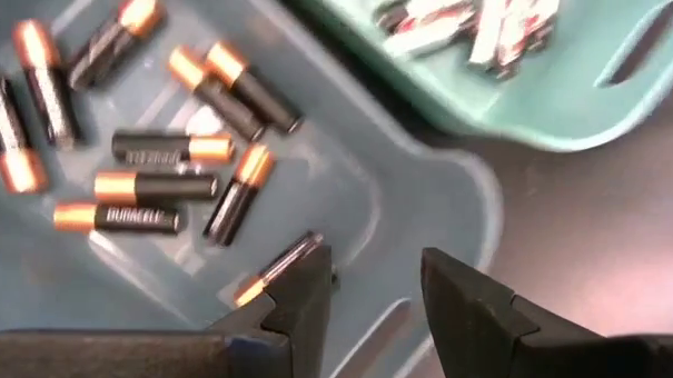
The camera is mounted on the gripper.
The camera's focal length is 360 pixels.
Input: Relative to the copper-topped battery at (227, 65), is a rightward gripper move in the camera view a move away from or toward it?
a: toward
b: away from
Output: b: away from
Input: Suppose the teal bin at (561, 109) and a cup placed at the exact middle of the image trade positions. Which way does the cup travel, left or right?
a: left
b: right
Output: b: right
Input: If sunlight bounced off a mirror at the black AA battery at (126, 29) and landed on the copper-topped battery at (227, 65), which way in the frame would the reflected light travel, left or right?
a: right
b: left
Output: a: right
